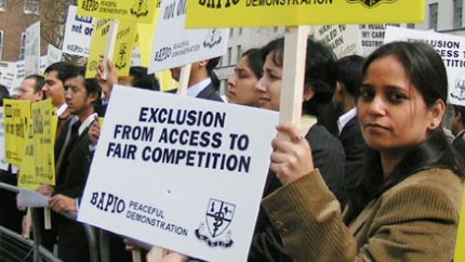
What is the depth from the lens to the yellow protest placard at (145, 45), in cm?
659.0
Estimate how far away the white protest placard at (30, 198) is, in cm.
442.6
